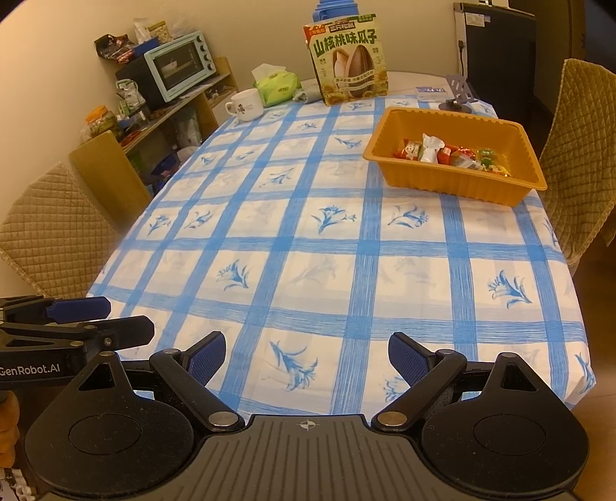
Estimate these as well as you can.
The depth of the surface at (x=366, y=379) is 27 cm.
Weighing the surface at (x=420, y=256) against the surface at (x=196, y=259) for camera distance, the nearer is the surface at (x=420, y=256).
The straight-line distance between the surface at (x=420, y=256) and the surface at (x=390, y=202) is 11 cm.
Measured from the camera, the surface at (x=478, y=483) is 3 cm away.
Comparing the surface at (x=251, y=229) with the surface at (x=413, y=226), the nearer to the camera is the surface at (x=413, y=226).
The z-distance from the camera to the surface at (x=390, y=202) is 41 cm.
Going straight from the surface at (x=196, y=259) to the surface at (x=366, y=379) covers 31 cm.
